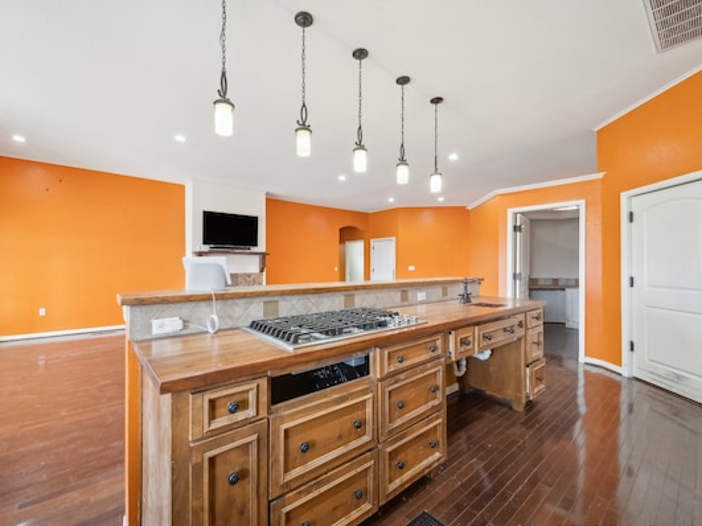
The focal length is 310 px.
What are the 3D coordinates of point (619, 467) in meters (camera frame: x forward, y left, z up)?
(1.95, -1.62, -1.25)

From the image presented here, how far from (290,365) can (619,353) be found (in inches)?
159

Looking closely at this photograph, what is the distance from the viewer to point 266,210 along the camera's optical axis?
694 centimetres

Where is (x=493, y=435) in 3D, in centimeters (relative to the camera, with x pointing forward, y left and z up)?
(228, -103, -127)

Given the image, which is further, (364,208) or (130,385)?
(364,208)

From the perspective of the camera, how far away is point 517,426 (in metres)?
2.42

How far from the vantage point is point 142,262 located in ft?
17.5

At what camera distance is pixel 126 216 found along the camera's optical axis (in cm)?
519

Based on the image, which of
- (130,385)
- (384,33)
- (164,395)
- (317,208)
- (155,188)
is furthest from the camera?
(317,208)

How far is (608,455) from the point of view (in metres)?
2.07

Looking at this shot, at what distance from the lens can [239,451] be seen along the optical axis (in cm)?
100

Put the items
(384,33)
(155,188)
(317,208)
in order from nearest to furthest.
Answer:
(384,33) < (155,188) < (317,208)

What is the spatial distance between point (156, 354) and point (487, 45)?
281cm

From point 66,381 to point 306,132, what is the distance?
3.55 metres

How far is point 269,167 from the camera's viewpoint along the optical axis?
4864 mm

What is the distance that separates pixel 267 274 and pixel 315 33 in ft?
18.4

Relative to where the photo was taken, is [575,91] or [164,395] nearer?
[164,395]

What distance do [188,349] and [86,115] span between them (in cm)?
349

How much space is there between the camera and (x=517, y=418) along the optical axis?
2.54 m

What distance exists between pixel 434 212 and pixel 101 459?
25.7 feet

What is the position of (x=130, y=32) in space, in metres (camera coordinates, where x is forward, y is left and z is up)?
(2.02, 1.52, 1.57)

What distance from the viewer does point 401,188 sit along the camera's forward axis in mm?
6417

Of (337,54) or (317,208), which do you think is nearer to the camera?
(337,54)
